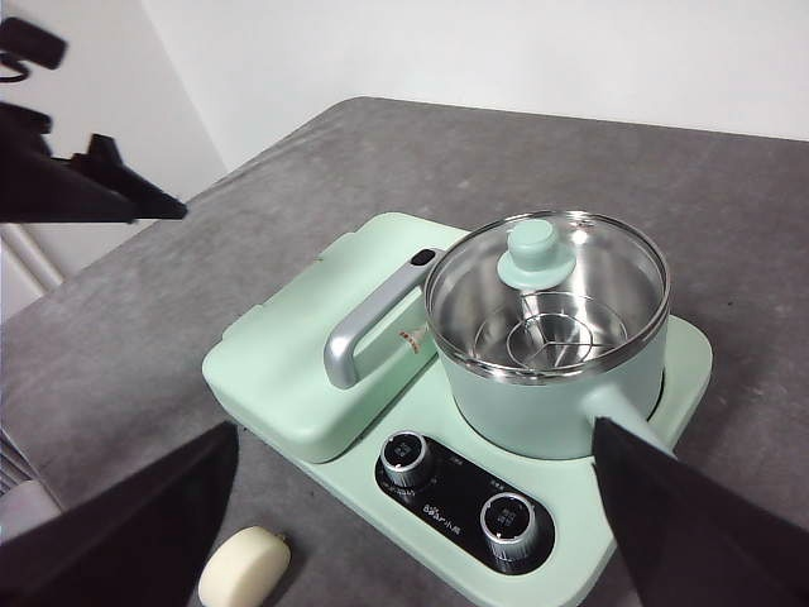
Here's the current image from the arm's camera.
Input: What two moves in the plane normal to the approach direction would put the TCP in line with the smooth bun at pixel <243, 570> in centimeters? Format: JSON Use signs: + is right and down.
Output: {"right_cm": -11.7, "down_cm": 24.1}
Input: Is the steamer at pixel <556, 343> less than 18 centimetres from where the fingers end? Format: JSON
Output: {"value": false}
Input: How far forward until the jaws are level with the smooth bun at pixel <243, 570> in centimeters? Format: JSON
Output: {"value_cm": 19.4}
